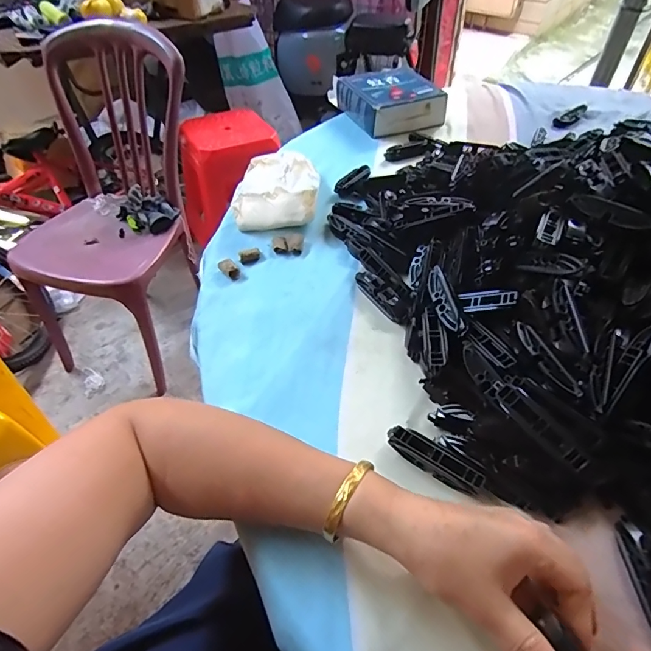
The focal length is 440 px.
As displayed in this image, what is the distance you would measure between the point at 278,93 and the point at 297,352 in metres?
2.21

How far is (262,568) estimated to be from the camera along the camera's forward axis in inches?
11.98

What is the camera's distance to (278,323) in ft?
1.48

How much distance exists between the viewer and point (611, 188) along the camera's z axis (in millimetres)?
422

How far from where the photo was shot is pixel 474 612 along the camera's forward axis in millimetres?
232

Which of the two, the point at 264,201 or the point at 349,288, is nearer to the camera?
the point at 349,288

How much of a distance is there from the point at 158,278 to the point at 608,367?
1.69 metres

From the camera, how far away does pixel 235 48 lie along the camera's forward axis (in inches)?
81.25

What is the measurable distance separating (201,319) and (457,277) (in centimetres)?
26.6

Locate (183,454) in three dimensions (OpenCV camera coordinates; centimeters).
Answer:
(-9.3, 8.5, 29.1)

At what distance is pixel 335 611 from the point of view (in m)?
0.28

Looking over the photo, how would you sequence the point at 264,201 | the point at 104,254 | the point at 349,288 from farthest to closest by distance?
the point at 104,254 → the point at 264,201 → the point at 349,288

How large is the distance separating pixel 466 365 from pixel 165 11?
1815 mm

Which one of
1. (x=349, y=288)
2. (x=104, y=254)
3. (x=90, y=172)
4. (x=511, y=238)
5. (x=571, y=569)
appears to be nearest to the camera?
(x=571, y=569)

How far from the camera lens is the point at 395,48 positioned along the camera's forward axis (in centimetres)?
213.1

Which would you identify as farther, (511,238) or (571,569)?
(511,238)

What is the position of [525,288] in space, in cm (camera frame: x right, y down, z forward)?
(17.5, -3.3, 38.8)

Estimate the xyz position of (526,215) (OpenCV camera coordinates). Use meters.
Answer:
(0.192, -0.105, 0.423)

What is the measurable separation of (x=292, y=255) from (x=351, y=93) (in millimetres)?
399

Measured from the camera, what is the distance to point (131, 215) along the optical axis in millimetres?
1268

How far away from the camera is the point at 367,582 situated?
291 millimetres

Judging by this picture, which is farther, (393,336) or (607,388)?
(393,336)

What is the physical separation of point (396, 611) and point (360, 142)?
2.195 feet
